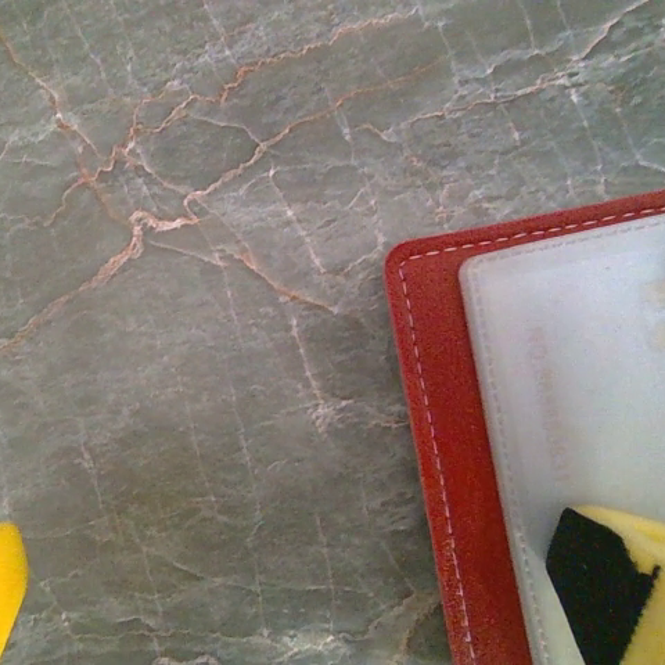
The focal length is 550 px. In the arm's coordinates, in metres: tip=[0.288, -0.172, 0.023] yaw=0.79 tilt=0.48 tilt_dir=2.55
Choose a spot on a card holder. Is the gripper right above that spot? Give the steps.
Card holder: at (435, 456)
Going straight down, the gripper lands at: (296, 510)
Gap right in the picture: about 0.026 m
Gap up in the picture: about 0.012 m
Picture right, in the arm's axes = (cos(yaw), sin(yaw)) = (cos(0.79), sin(0.79)) = (0.704, 0.710)
Picture up, in the arm's axes = (-sin(yaw), cos(yaw)) = (-0.710, 0.704)
Move = gap right * picture right + gap up * picture up = 0.026 * (0.704, 0.710) + 0.012 * (-0.710, 0.704) = (0.010, 0.027) m
Target = tip + move = (0.288, -0.172) + (0.010, 0.027) = (0.298, -0.145) m
Length of the move = sqrt(0.010^2 + 0.027^2) = 0.029 m
Lined up (within 0.02 m)? 0.029 >= 0.02, so no
